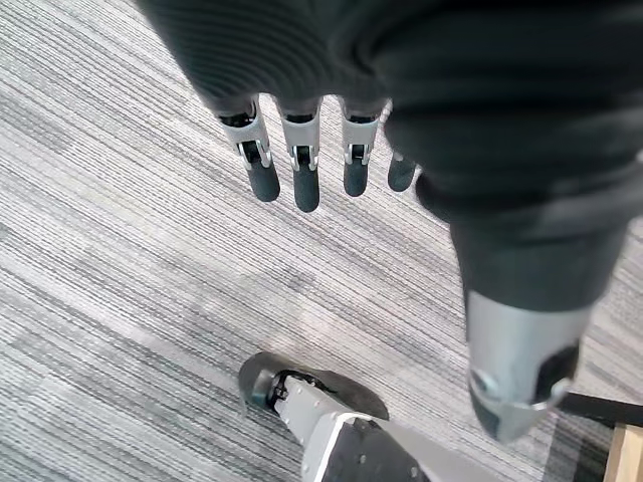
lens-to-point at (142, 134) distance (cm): 39.9
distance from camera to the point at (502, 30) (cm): 4.0
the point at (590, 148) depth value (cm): 4.3
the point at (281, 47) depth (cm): 6.4
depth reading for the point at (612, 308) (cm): 49.6
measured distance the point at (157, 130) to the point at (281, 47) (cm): 42.2
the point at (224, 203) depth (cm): 40.5
